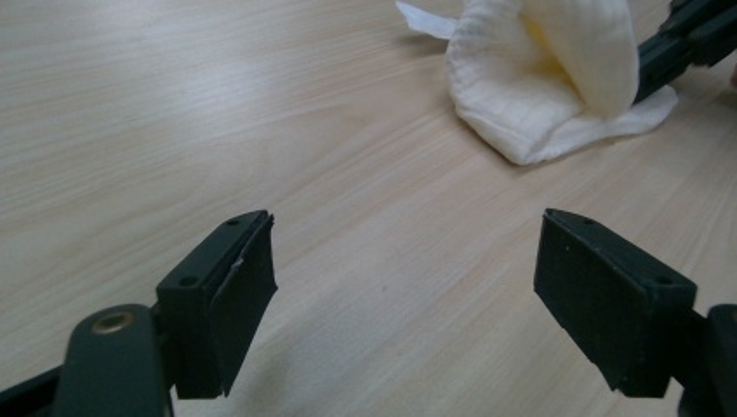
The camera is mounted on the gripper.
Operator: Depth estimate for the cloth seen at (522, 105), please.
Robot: 21.2 centimeters
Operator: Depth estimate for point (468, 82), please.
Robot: 21.3 centimeters
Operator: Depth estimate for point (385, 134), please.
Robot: 20.0 centimeters
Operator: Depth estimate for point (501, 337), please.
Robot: 14.2 centimeters
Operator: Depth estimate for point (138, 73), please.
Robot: 20.2 centimeters
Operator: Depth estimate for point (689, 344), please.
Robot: 6.4 centimeters
